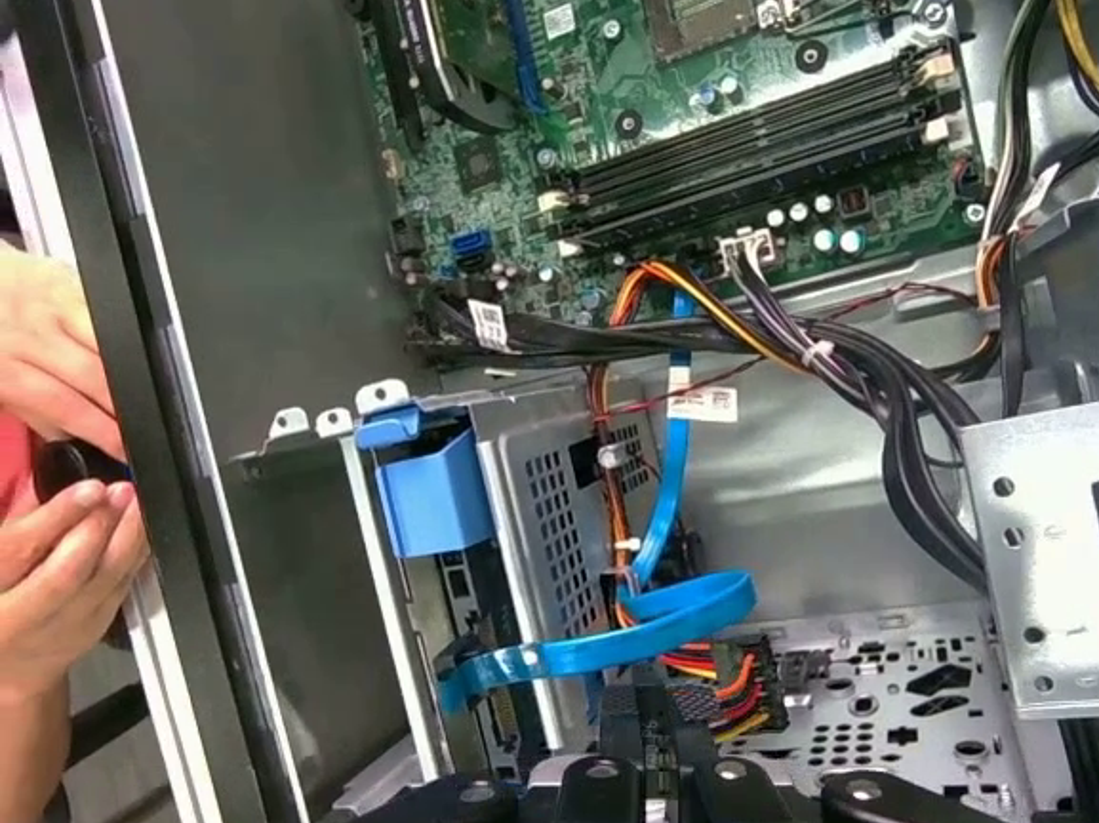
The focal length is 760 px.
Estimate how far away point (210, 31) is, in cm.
26.1
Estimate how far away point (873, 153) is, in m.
0.261
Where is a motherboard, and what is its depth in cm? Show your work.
Pixel: (585, 120)
Edges: (381, 144), (974, 144)
Size in pixels = 974 - 381 = 593 px
Actual size ≈ 25.5 cm
Depth = focal length × actual size / size in pixels = 760 × 25.5 / 593 = 32.7 cm
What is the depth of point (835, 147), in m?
0.276
